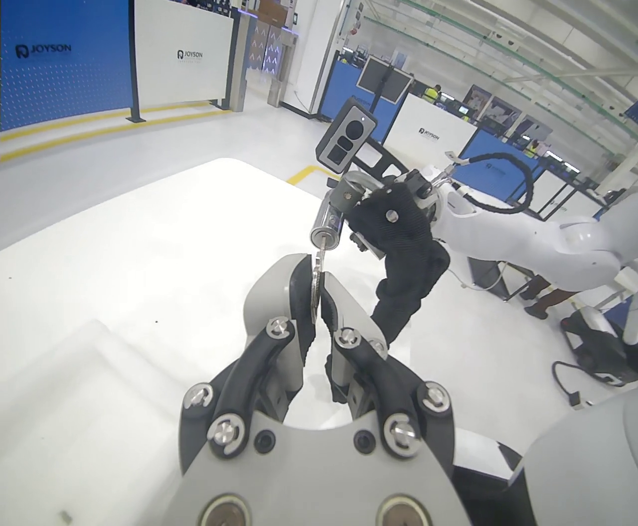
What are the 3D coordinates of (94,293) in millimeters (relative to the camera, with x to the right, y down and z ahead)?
(-278, 26, 288)

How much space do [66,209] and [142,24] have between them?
1.846 meters

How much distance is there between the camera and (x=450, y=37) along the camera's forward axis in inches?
136.62

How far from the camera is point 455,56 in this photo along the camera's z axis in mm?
3650

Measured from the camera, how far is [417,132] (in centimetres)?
371.9

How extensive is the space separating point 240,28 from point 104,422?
3968mm

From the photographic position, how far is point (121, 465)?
0.184 metres

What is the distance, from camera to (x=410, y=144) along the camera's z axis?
12.638ft

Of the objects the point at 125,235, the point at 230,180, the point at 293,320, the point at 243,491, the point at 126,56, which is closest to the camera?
the point at 243,491

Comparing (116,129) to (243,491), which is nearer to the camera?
(243,491)

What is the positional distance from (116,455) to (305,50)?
4.860 meters

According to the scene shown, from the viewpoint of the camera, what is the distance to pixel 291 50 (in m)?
3.510

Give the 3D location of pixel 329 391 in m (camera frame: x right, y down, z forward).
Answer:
(0.021, 0.154, 0.307)

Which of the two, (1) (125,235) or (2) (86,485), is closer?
(2) (86,485)

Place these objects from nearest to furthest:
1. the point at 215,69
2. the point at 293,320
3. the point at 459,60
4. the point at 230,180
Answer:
the point at 293,320, the point at 230,180, the point at 215,69, the point at 459,60

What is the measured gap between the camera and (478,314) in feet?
6.065

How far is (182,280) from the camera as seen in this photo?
0.346 metres

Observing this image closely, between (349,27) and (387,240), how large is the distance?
16.109ft

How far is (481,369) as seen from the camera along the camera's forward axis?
1465mm

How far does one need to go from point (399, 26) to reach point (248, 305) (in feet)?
18.262

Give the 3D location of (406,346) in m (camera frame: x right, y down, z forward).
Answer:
(0.160, 0.127, 0.407)

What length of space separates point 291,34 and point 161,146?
294.8 cm

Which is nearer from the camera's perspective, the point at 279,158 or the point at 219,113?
the point at 279,158
